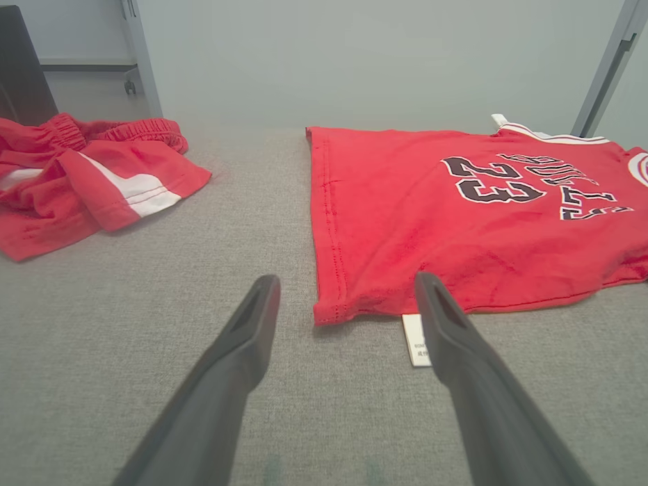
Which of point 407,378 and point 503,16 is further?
point 503,16

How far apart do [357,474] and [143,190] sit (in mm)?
239

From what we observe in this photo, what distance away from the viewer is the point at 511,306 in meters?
0.210

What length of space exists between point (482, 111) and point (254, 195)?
636 millimetres

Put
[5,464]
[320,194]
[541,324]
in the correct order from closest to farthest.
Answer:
[5,464]
[541,324]
[320,194]

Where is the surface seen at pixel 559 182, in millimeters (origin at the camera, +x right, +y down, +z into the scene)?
(232, -59, 321)

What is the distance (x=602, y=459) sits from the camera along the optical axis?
0.520 ft

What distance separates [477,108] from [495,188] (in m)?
0.510

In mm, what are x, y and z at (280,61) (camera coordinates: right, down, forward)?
(-84, -350, 665)

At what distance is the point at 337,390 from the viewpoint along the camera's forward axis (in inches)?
7.10

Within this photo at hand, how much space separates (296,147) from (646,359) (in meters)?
0.357

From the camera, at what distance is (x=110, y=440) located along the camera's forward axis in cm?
16.6

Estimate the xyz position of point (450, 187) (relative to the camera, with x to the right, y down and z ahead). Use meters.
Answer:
(0.116, -0.051, 0.311)

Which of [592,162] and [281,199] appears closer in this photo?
[281,199]

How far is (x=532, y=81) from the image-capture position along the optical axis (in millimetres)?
689

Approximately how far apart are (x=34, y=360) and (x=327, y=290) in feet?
0.533

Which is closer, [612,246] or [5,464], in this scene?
[5,464]

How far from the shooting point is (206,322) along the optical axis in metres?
0.207

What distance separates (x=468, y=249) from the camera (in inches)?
8.90

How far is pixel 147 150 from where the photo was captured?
0.321 meters

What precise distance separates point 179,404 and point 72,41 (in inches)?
122.91

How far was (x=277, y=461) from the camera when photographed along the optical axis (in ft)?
0.528

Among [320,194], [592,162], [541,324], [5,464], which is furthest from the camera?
[592,162]
